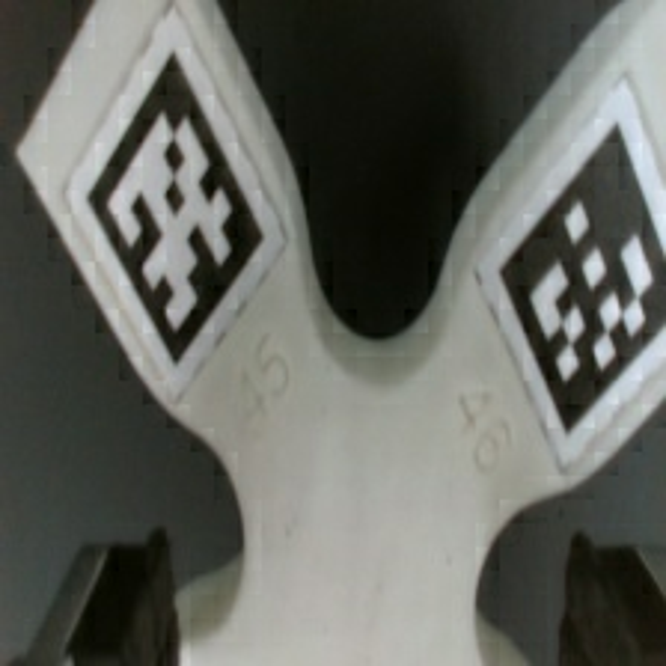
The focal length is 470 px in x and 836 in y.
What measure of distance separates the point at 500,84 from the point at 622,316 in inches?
1.61

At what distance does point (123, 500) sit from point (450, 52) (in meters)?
0.103

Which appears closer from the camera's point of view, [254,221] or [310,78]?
[254,221]

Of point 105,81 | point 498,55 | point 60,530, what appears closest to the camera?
point 105,81

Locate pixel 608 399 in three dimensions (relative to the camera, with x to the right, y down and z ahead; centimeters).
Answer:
(4.3, 0.6, 7.5)

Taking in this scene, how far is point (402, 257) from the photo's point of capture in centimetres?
10.8

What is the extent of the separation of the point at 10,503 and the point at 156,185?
0.092 m

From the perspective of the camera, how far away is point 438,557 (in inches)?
3.18

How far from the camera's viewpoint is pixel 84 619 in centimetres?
6.8

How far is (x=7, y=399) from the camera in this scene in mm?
122

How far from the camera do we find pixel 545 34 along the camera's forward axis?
0.323ft

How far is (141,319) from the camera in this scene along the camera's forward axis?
0.075 metres

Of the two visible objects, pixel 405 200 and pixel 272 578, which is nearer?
pixel 272 578

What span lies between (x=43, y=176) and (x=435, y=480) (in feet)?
0.222

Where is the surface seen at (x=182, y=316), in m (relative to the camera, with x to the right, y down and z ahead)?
(-0.025, -0.001, 0.075)

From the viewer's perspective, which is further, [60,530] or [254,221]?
[60,530]

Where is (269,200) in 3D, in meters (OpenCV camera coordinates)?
(-0.010, -0.011, 0.071)

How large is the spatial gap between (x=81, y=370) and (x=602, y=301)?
11.5cm

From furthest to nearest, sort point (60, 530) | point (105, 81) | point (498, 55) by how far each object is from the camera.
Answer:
point (60, 530)
point (498, 55)
point (105, 81)

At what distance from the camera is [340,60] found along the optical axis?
0.102m

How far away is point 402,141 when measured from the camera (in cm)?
10.4

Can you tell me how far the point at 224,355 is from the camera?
0.076m
